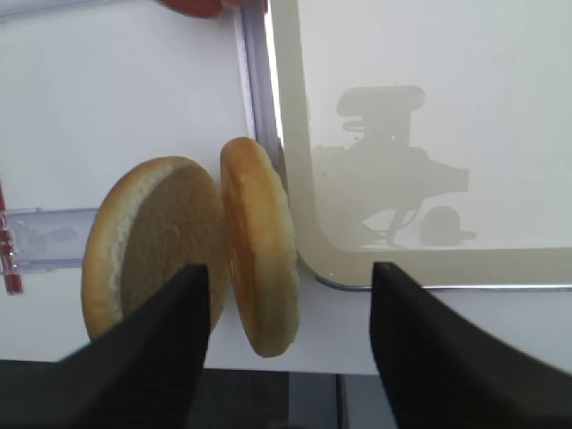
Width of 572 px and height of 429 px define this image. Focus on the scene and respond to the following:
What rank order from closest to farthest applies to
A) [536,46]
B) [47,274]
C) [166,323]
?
1. [166,323]
2. [536,46]
3. [47,274]

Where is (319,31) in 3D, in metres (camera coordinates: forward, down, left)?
(0.207, -0.076, -0.015)

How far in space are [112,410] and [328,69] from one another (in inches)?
7.11

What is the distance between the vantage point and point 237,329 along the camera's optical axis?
0.251 m

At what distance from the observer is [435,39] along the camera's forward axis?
19.8 centimetres

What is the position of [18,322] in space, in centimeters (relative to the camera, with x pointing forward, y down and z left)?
(28.1, 8.2, 17.1)

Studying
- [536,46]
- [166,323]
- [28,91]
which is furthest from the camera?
[28,91]

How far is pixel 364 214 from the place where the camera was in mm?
221

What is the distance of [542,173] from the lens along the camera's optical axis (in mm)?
201

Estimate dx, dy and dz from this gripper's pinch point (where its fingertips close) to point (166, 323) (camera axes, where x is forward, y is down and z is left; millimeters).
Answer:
(-35, -3, 24)

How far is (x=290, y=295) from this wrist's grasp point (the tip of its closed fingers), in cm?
3.2

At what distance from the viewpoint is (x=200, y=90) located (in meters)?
0.226

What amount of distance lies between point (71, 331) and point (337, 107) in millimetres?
212

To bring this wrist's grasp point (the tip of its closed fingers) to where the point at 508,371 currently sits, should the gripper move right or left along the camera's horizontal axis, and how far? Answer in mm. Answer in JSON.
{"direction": "right", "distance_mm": 32}

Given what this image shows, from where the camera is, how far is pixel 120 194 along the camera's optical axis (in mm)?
161

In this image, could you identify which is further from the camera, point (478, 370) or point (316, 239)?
point (316, 239)

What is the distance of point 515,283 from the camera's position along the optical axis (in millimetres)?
191

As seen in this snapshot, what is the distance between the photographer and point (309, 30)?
0.681 ft

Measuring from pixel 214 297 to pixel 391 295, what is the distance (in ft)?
0.440

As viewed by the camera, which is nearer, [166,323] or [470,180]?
[166,323]

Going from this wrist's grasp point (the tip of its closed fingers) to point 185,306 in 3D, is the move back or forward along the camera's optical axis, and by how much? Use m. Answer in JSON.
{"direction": "back", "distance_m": 0.024}

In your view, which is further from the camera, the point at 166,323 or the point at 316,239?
the point at 316,239

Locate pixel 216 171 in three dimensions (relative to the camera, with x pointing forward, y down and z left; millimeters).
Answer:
(234, -12, 38)

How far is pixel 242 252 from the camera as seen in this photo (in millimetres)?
162

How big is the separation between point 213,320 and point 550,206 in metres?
0.166

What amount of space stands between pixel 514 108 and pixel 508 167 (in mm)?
27

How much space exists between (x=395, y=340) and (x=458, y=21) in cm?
15.4
